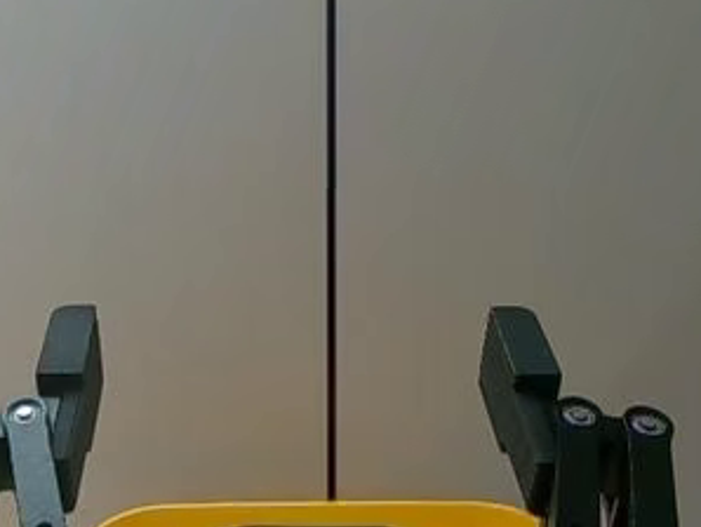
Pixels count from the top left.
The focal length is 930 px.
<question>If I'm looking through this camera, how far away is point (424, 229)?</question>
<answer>43.5 cm.</answer>
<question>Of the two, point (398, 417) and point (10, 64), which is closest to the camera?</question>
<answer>Point (10, 64).</answer>
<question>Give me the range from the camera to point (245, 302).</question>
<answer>42.9 cm.</answer>
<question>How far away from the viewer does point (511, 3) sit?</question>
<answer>41.8 cm.</answer>
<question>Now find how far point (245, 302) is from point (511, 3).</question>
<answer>18.2 cm.</answer>
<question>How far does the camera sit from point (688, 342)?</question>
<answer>46.9 cm.</answer>
